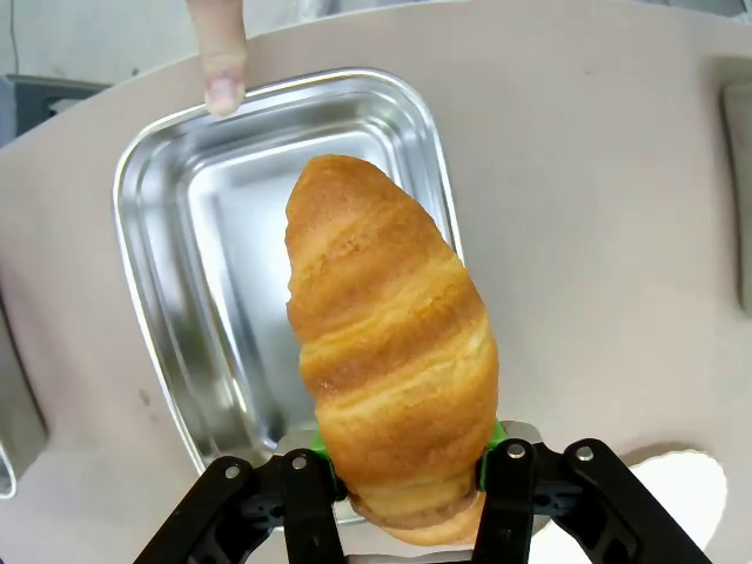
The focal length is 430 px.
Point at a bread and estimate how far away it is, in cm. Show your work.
Position in the image: (388, 314)
Opposite edges: (301, 370), (489, 328)
Size in the image = √((489 − 301)² + (370 − 328)²) = 193 px
Physical size ≈ 4.9 cm
Distance = focal length × physical size / size in the image = 430 × 4.9 / 193 = 10.9 cm
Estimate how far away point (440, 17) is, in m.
0.181
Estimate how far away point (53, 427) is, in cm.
21.8
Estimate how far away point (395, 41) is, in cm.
18.3
